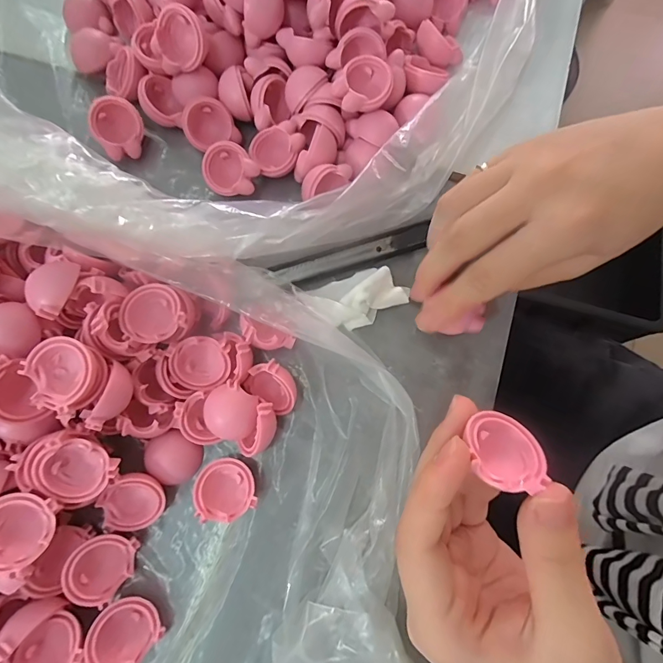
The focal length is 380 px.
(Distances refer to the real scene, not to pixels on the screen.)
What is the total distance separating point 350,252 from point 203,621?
20.5 centimetres

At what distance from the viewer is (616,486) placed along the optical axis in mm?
254

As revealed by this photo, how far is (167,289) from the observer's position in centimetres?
19.1

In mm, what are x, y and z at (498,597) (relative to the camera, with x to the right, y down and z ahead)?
(71, 112, 163)

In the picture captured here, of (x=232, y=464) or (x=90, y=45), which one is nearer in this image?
(x=232, y=464)

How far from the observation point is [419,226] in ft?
0.750

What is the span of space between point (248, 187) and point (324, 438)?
0.151 m

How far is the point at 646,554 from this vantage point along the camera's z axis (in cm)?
22.1

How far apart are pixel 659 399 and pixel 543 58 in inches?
11.78

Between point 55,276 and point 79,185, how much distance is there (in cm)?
4.9

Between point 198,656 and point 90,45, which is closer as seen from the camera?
point 198,656

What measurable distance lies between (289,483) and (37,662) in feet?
0.432

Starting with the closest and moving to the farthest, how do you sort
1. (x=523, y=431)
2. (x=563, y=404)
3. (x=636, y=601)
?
(x=523, y=431) → (x=636, y=601) → (x=563, y=404)

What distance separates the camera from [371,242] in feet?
0.733

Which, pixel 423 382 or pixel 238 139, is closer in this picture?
pixel 423 382

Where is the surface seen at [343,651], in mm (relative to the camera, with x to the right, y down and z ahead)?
(5, 136, 164)

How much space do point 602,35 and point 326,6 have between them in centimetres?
168.3

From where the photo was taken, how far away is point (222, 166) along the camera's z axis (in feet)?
0.760

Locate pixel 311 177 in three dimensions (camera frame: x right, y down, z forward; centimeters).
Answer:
(-1.1, -8.7, 21.8)

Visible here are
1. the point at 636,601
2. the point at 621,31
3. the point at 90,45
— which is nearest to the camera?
the point at 636,601

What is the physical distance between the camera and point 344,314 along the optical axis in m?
0.213

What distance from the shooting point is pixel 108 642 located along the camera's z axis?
175 millimetres

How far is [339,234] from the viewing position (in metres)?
0.217
